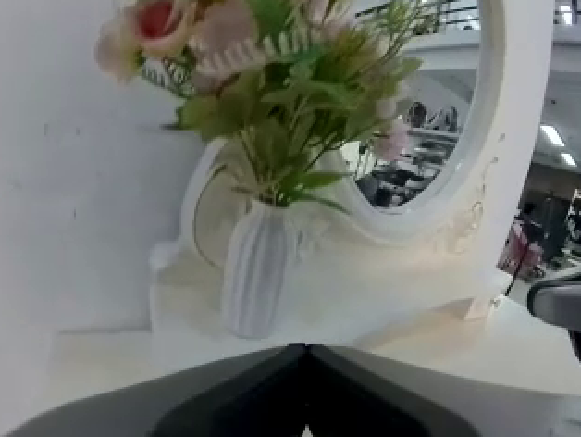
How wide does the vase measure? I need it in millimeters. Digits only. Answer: 54
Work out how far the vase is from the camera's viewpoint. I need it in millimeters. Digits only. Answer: 226
